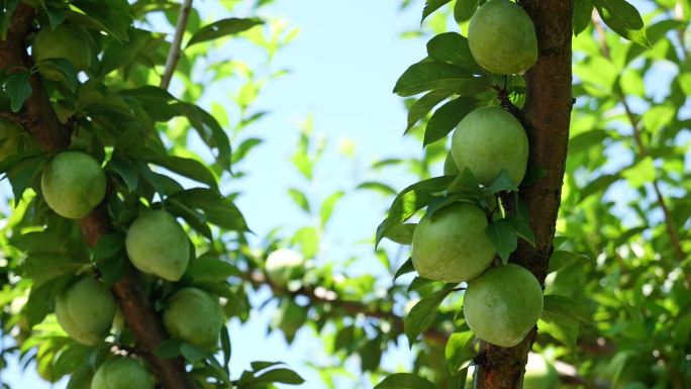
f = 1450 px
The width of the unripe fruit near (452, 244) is 5 centimeters.
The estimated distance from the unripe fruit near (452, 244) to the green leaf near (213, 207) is 29 centimeters.
